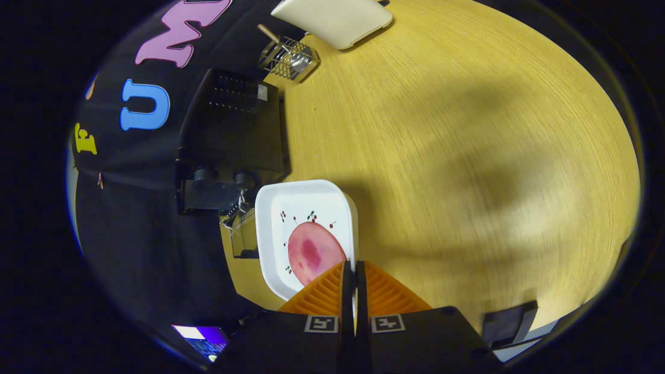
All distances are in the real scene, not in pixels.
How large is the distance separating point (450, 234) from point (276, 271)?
21.7cm

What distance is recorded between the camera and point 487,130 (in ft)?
0.433

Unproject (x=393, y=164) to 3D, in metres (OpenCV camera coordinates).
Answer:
(0.066, -0.028, 0.207)

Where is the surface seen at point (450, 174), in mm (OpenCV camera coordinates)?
(111, -13, 163)

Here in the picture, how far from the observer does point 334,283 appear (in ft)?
0.381

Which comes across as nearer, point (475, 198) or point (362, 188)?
point (475, 198)

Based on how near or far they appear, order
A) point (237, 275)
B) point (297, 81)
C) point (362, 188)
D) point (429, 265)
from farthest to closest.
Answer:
point (237, 275) > point (297, 81) > point (362, 188) > point (429, 265)

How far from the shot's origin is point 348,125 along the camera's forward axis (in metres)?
0.251

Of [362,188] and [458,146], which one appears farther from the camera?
[362,188]

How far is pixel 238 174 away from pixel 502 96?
355mm

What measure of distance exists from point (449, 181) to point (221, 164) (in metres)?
0.285

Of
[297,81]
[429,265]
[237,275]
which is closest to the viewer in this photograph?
[429,265]

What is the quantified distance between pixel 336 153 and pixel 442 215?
163mm

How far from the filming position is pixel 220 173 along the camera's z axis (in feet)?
0.855

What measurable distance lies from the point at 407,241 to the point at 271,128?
0.301 metres

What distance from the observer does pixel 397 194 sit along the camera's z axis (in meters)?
0.206

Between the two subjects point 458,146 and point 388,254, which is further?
point 388,254

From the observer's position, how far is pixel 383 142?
21.5cm

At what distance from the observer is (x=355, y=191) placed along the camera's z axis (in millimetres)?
247

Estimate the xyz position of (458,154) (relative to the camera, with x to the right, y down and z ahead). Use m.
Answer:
(0.117, -0.034, 0.156)

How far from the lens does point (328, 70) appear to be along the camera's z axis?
0.943 ft

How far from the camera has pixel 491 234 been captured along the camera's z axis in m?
0.135

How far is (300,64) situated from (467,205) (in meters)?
0.382
